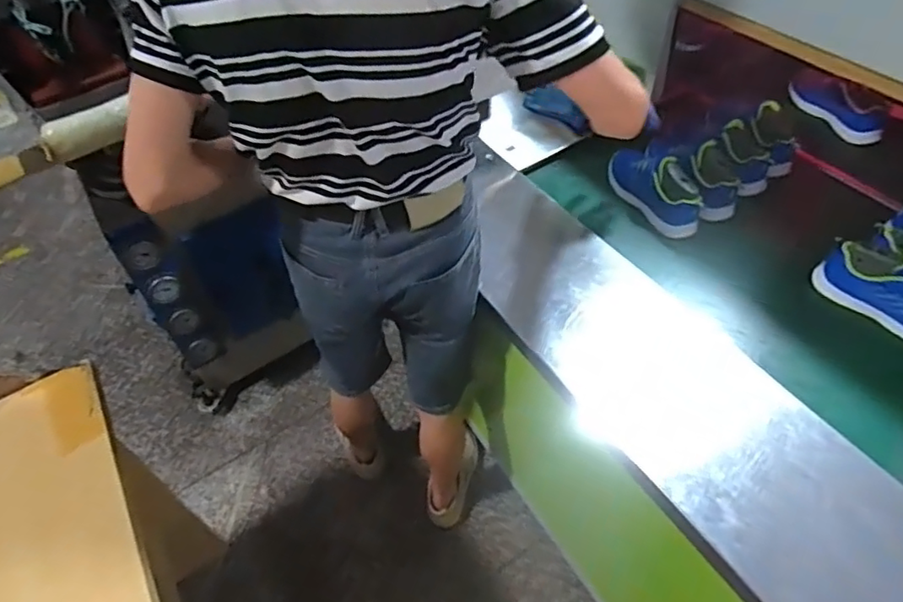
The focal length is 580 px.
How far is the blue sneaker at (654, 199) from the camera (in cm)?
109.8
